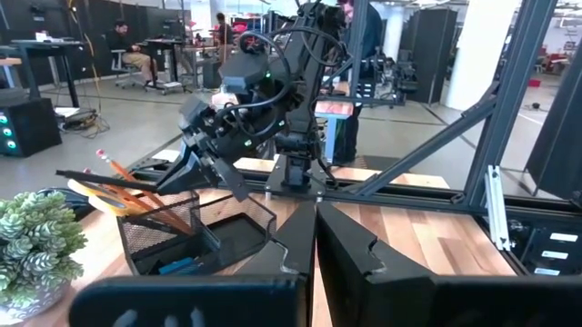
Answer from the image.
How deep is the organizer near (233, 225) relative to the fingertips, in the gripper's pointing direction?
~35.9 cm
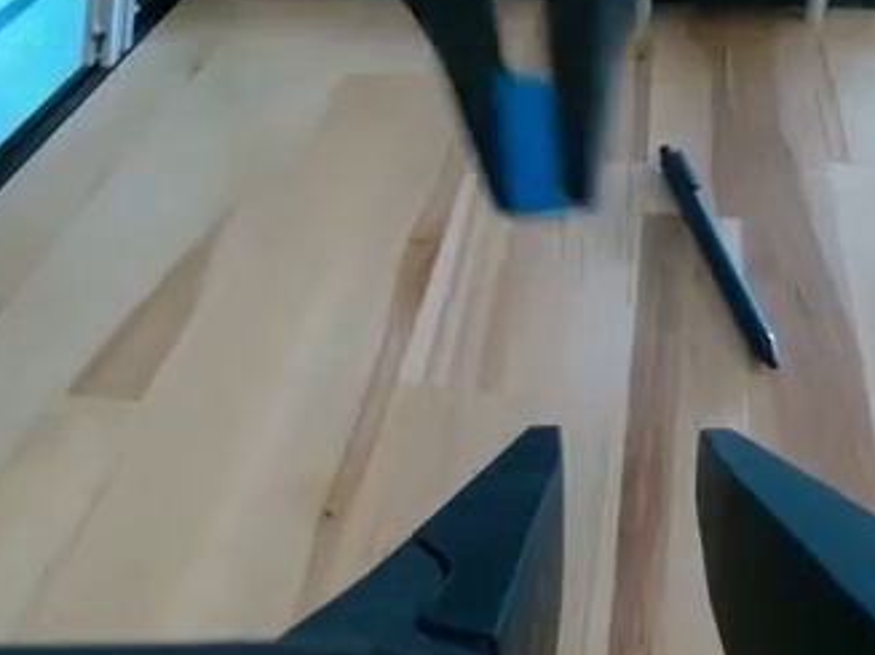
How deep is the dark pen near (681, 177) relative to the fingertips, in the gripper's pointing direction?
~31.0 cm
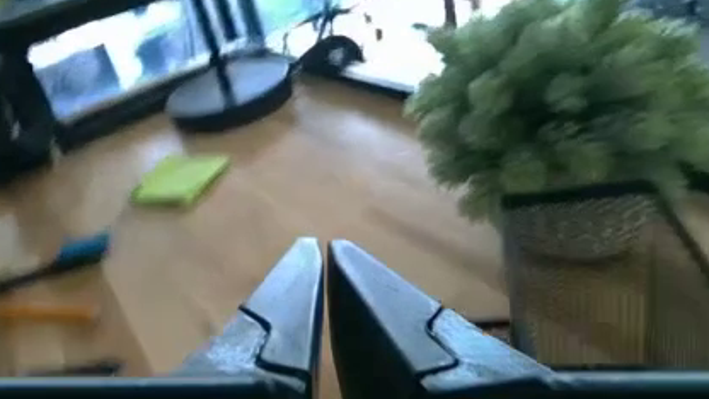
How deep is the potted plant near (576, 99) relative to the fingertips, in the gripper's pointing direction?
~14.6 cm
